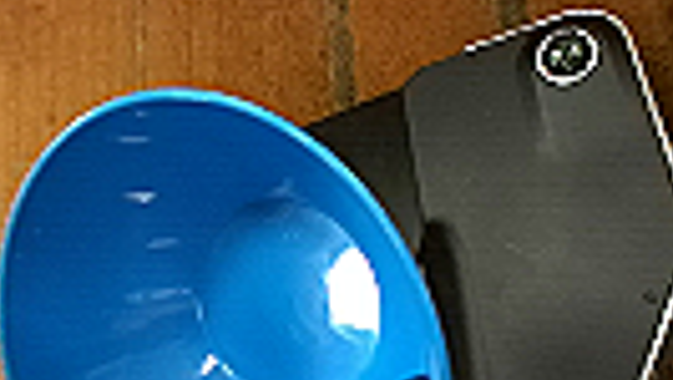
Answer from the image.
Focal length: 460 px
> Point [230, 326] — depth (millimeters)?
195mm
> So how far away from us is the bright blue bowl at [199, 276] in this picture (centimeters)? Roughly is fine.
20cm
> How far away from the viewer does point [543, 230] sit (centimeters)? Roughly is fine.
41cm
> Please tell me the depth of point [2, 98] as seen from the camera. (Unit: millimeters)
1568mm
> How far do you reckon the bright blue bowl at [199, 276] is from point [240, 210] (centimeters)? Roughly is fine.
4cm
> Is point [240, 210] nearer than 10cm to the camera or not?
no
